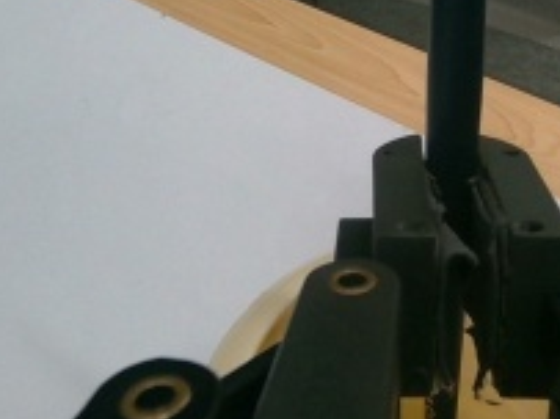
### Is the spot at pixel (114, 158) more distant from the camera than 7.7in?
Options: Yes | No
Yes

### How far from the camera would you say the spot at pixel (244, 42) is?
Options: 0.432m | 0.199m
0.432m

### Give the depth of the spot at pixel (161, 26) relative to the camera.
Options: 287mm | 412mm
412mm

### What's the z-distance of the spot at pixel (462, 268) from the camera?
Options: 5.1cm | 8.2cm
8.2cm

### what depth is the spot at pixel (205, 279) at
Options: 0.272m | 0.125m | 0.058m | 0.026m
0.272m

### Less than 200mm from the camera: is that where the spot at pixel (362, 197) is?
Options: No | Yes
No

